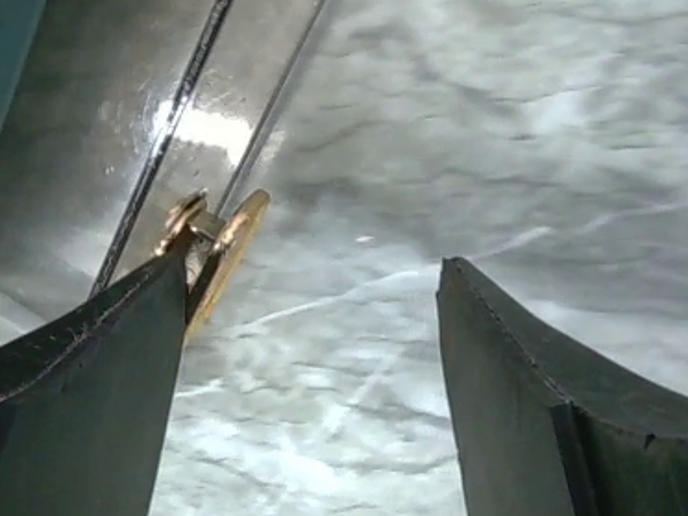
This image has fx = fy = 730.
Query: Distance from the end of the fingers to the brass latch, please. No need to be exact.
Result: About 0.04 m
